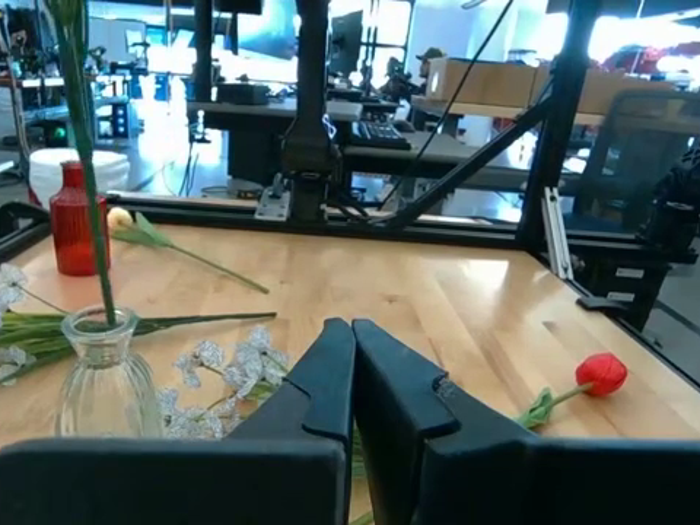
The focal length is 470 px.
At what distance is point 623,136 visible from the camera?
2284mm

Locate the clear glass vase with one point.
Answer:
(107,382)

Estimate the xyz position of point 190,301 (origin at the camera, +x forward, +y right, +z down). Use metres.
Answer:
(0.502, -0.175, 0.042)

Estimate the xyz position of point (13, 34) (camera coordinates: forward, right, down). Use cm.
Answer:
(364.7, -277.0, -188.5)

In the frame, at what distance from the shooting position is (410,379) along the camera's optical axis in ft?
0.25

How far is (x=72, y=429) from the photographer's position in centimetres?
23.6

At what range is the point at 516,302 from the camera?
60.6 cm

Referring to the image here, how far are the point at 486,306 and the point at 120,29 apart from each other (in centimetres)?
462.8

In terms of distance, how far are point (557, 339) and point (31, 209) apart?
2.278 feet

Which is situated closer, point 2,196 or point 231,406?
point 231,406

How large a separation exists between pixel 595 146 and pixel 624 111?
194 millimetres

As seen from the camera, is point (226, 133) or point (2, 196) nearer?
point (226, 133)

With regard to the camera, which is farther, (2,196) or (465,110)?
(2,196)

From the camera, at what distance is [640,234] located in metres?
0.87

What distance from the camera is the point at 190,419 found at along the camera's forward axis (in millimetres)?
299

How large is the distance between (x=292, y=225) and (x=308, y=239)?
45 millimetres

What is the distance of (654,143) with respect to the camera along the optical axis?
2.21 meters

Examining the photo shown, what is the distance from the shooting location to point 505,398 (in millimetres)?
408
